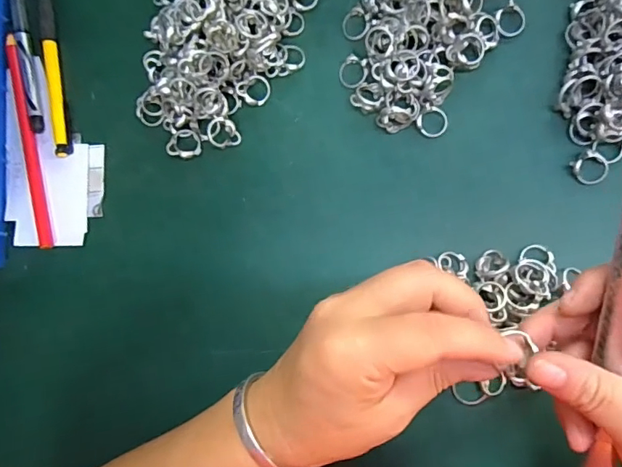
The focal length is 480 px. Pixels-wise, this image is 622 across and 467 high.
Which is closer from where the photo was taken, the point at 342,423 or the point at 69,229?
the point at 342,423

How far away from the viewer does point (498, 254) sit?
307mm

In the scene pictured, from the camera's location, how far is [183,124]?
13.69 inches

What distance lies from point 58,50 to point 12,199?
0.117 meters

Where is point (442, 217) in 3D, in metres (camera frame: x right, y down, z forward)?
(0.091, -0.011, 0.325)

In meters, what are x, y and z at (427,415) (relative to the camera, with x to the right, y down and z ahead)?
(0.077, 0.120, 0.306)

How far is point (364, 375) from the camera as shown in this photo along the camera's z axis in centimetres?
18.5

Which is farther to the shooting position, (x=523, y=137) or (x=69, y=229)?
(x=69, y=229)

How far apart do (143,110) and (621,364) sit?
33.5 cm

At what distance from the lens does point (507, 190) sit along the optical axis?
12.67 inches

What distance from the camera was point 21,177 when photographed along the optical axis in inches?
14.83

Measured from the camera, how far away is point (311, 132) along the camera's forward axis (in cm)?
34.7

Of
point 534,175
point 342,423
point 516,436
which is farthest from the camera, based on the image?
point 534,175

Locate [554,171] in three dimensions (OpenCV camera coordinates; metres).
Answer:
(0.166, -0.042, 0.316)

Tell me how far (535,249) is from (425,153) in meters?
0.098

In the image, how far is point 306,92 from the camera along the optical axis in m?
0.351

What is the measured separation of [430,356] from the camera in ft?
0.594

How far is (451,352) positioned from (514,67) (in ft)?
0.779

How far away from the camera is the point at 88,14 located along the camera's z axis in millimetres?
378

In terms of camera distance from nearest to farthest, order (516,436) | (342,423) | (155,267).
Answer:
(342,423) < (516,436) < (155,267)

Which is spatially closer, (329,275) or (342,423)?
(342,423)

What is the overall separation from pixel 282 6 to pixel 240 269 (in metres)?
0.186

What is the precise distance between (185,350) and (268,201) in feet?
0.389
